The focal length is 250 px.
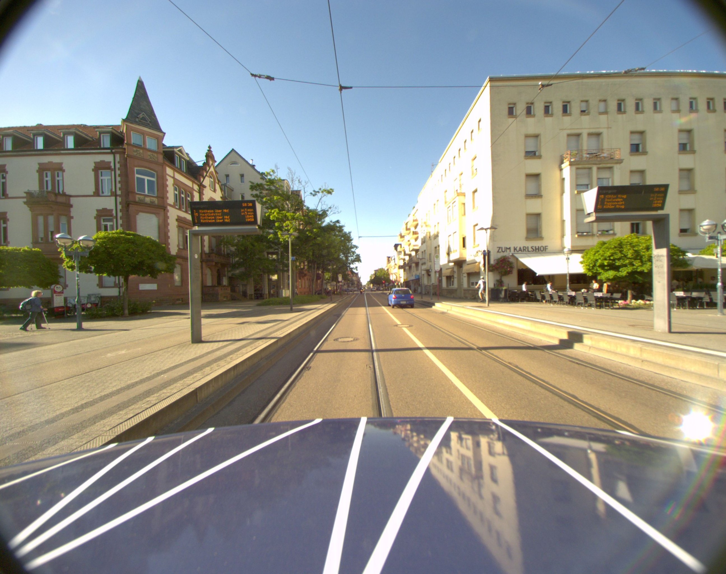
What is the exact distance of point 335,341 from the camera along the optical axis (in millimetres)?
8045

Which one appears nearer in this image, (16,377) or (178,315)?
(16,377)

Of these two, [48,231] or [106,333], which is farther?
[48,231]

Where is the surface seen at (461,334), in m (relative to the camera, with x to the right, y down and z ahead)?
(3.26, 1.50, 8.59)

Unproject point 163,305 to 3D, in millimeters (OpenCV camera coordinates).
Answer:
(-18437, 1419, 23412)

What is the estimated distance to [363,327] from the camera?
34.6 feet

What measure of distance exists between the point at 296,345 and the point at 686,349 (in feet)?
28.0

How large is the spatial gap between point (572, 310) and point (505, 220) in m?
10.2

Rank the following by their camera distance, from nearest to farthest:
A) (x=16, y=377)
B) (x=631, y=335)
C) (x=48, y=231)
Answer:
(x=16, y=377) → (x=631, y=335) → (x=48, y=231)

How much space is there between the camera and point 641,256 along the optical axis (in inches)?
551

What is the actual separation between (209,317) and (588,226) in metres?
17.4

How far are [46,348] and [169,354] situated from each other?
18.9ft

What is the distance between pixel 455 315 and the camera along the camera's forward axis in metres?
13.4

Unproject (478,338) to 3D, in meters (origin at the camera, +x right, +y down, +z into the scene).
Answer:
(3.54, 1.51, 7.90)

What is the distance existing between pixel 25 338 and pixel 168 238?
1739 centimetres

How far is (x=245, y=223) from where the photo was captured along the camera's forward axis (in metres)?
6.15

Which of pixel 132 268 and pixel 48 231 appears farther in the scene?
pixel 48 231

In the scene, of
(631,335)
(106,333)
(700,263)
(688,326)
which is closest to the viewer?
(631,335)

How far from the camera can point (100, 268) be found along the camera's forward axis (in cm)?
1420

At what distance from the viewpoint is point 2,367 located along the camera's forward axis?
580 cm

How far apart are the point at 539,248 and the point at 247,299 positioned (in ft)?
105

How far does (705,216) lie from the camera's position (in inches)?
830

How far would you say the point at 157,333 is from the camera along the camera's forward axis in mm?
9607
